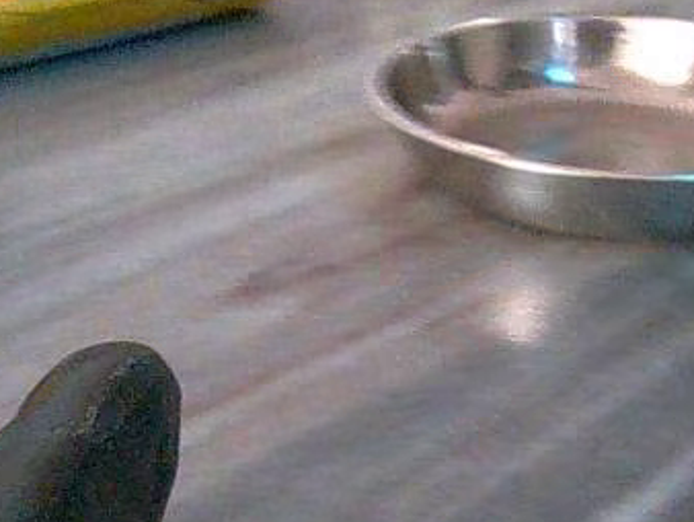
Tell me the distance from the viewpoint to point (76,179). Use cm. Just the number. 27.6
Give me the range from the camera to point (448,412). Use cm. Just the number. 16.2
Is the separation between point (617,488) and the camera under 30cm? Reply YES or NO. YES.
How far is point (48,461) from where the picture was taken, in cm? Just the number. 7.1
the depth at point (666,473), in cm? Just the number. 14.4
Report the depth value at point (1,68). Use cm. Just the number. 37.0
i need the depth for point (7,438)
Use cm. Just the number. 7.5
